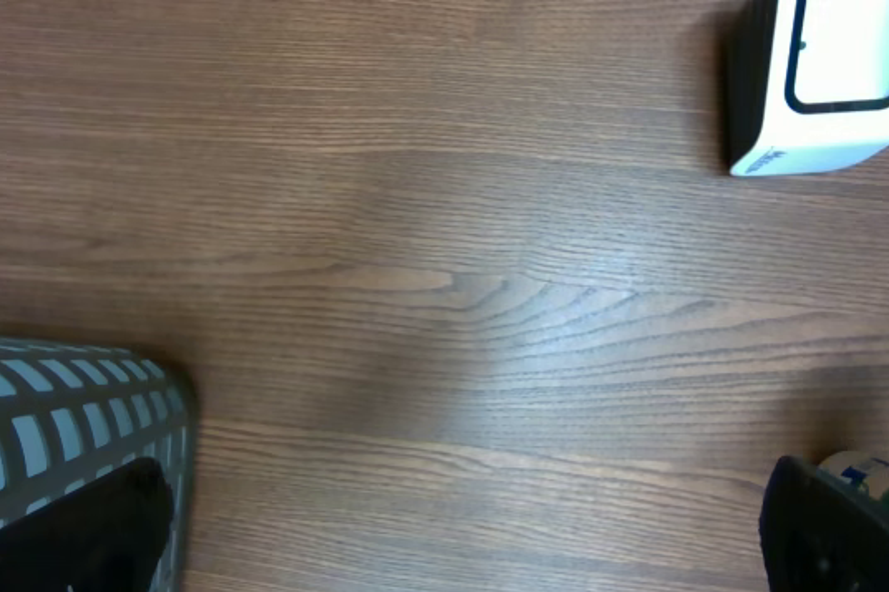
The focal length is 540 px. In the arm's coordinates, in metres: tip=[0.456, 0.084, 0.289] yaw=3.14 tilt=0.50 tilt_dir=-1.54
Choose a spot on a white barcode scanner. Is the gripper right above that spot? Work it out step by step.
White barcode scanner: at (826, 55)
Spot straight below the gripper: (437, 365)
Offset right in the image ≈ 0.225 m
Offset up in the image ≈ 0.186 m
Image right, in the arm's axes = (cos(yaw), sin(yaw)) = (cos(3.14), sin(3.14)) = (-1.000, 0.002)
Image up, in the arm's axes = (-sin(yaw), cos(yaw)) = (-0.002, -1.000)
Move = offset right · image right + offset up · image up = 0.225 · (-1.000, 0.002) + 0.186 · (-0.002, -1.000) = (-0.225, -0.186) m
Goal = tip + move = (0.456, 0.084) + (-0.225, -0.186) = (0.231, -0.102) m
Length of the move = √((-0.225)² + (-0.186)²) = 0.292 m
Lined up (within 0.02 m)? 0.292 ≥ 0.02, so no
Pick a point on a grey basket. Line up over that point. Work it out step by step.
Grey basket: at (30, 413)
Spot straight below the gripper: (437, 365)
Offset right in the image ≈ -0.156 m
Offset up in the image ≈ -0.007 m
Image right, in the arm's axes = (cos(yaw), sin(yaw)) = (cos(3.14), sin(3.14)) = (-1.000, 0.002)
Image up, in the arm's axes = (-sin(yaw), cos(yaw)) = (-0.002, -1.000)
Move = offset right · image right + offset up · image up = -0.156 · (-1.000, 0.002) + (-0.007) · (-0.002, -1.000) = (0.156, 0.007) m
Goal = tip + move = (0.456, 0.084) + (0.156, 0.007) = (0.612, 0.091) m
Length of the move = √(0.156² + 0.007²) = 0.156 m
Lined up already (within 0.02 m)? 0.156 ≥ 0.02, so no
